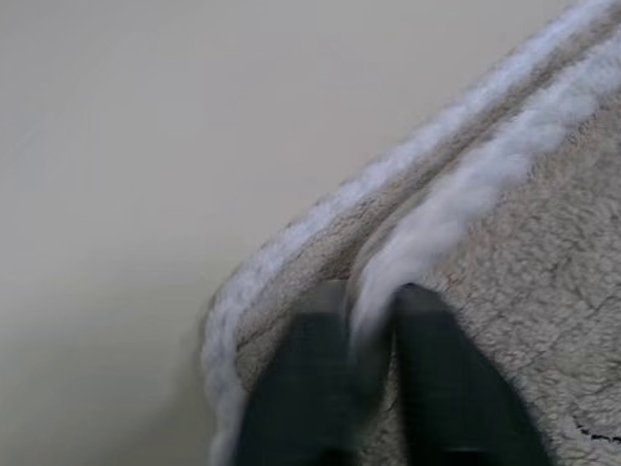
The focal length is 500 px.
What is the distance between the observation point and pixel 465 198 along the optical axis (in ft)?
0.341

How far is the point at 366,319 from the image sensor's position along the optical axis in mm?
89

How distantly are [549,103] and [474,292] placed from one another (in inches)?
1.92

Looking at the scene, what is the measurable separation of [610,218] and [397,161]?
4.8 cm

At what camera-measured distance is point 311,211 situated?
0.125 metres

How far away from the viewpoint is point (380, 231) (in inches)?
4.22

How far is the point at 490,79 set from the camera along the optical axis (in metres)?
0.131

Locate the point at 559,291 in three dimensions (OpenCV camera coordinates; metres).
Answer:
(0.050, 0.012, 0.097)

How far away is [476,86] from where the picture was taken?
0.133m

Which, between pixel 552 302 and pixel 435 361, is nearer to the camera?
pixel 435 361

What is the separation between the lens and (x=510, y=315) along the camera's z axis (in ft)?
0.318

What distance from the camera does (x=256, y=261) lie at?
0.396 feet

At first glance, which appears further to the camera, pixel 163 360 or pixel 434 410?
pixel 163 360

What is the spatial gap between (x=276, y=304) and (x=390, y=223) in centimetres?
3.2

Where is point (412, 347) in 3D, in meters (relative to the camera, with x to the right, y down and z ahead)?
(0.015, 0.017, 0.072)

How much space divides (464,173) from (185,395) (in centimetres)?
7.9

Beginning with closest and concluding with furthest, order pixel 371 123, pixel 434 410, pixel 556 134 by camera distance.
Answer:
pixel 434 410
pixel 556 134
pixel 371 123

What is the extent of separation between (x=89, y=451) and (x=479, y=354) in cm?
9.1

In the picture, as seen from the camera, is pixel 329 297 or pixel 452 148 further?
pixel 452 148

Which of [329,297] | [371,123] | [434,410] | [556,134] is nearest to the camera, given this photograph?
[434,410]

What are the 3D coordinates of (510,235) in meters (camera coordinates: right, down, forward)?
(0.042, 0.001, 0.103)

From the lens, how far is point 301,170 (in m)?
0.140
